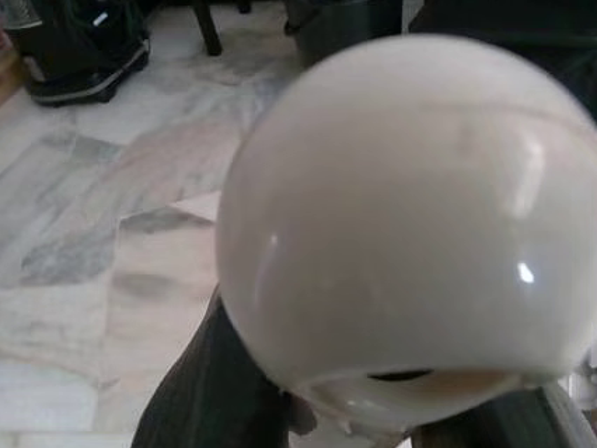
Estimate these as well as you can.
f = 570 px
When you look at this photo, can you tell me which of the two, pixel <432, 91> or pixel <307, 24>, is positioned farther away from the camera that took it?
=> Pixel <307, 24> is more distant.
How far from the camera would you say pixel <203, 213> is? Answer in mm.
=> It's about 1167 mm away.
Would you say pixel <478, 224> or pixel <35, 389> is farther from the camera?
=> pixel <35, 389>
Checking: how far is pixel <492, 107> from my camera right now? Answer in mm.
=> The camera is 66 mm from pixel <492, 107>.
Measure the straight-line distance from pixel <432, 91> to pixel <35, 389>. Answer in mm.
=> Around 1028 mm.
